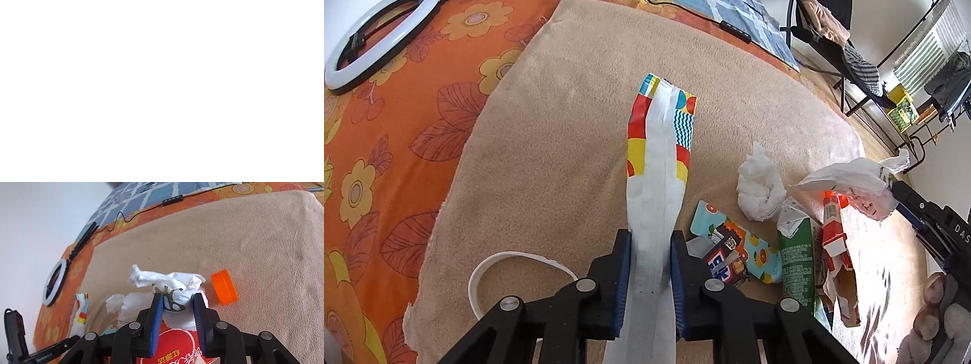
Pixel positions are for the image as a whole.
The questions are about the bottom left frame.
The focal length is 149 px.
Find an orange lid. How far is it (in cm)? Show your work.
Pixel: (224, 287)
Edges: (214, 291), (233, 283)
Size in the image = √((233 - 214)² + (291 - 283)²) = 21 px
True size ≈ 2.3 cm
Distance from the camera = focal length · true size / size in the image = 149 · 2.3 / 21 = 16.3 cm
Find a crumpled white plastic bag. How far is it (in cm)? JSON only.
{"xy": [171, 279], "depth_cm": 12.2}
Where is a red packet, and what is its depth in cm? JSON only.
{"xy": [171, 358], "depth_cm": 12.9}
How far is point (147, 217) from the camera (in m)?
0.427
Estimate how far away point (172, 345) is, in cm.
13.9
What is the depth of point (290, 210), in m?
0.222
